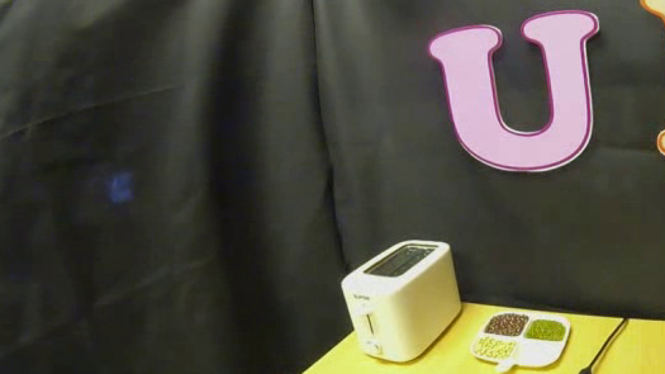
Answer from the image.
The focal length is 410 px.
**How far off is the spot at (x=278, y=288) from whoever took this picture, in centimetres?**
80.8 centimetres

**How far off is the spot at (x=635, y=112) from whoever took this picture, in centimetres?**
43.2 centimetres

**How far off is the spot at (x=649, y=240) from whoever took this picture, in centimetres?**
45.5 centimetres

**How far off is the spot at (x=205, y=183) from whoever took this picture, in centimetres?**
74.8 centimetres

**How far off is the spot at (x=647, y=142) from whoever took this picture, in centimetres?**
42.9 centimetres

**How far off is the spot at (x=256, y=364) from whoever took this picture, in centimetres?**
76.3 centimetres

